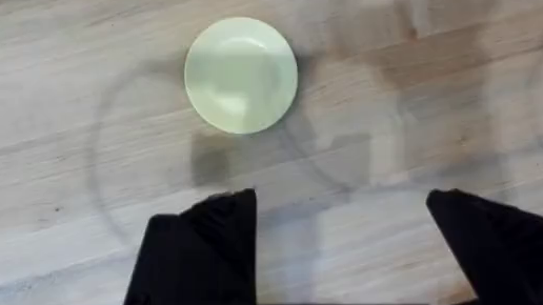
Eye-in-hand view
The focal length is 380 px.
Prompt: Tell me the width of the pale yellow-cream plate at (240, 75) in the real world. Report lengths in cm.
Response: 11.6 cm

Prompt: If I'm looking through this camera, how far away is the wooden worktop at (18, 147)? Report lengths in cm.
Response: 38.9 cm

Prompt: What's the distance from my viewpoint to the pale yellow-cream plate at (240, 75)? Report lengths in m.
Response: 0.392 m

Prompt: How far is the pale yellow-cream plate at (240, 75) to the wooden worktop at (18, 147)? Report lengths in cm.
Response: 23.7 cm

